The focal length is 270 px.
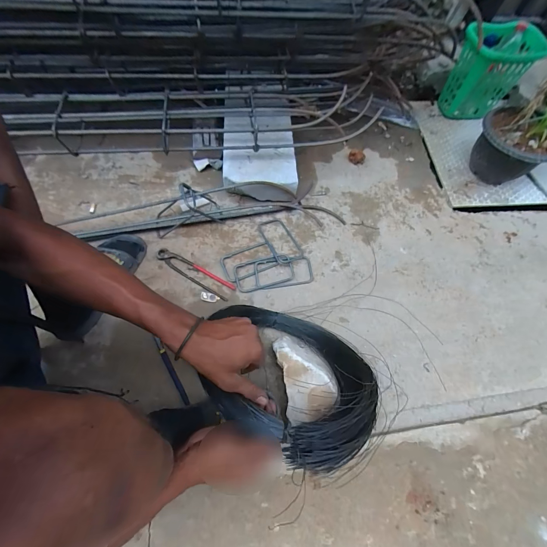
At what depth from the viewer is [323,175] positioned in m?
0.848

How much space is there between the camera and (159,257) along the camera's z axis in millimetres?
683

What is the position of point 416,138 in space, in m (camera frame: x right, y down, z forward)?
(0.482, -0.456, 0.924)

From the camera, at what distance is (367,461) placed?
1.758 ft

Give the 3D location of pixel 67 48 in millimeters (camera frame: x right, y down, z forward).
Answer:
(-477, -519, 635)

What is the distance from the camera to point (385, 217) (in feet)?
2.614

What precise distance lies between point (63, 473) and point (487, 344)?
0.802 m

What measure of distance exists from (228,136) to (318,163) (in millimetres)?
284

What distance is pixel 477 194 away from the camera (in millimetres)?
831

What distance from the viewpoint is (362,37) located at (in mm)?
691

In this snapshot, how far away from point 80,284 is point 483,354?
2.633ft

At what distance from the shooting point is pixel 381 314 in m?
0.667

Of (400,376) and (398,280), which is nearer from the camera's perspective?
(400,376)

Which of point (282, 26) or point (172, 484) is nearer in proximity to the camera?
point (172, 484)

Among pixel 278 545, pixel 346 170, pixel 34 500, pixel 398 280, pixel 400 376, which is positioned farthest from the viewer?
pixel 346 170

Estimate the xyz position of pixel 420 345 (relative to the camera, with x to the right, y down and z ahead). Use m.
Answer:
(0.342, 0.168, 0.640)

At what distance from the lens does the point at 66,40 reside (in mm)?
619

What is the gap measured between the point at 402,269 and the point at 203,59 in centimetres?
73.8

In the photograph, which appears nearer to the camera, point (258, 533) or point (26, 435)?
point (26, 435)

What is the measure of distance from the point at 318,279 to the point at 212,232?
0.310m

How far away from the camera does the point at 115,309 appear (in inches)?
12.99

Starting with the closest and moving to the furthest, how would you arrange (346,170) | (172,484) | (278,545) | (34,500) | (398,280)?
(34,500), (172,484), (278,545), (398,280), (346,170)

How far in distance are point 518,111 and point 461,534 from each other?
1011mm
